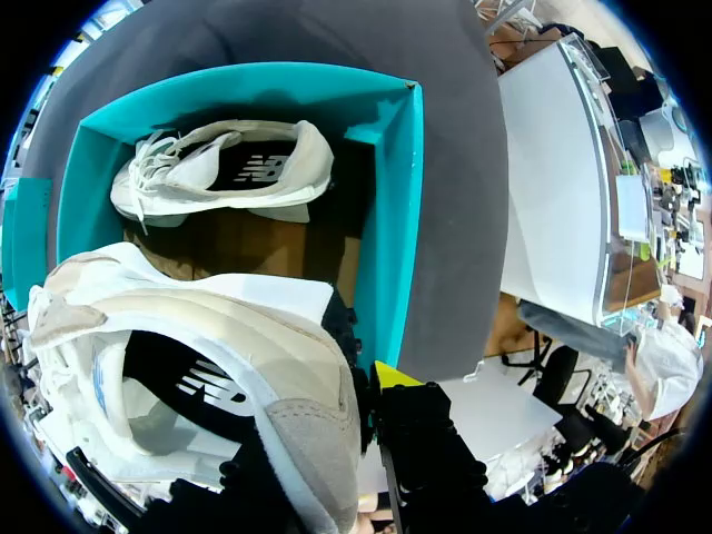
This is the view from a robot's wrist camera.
[request] What distance separates the spot at (518, 379) from the white shoe at (228, 167)?
[reply] Around 198.6 cm
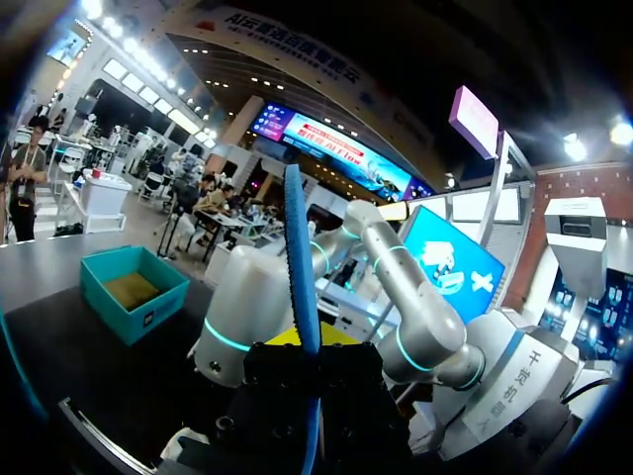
[request] What distance separates the spot at (193, 238) from the spot at (488, 171)?
[reply] Around 618.1 cm
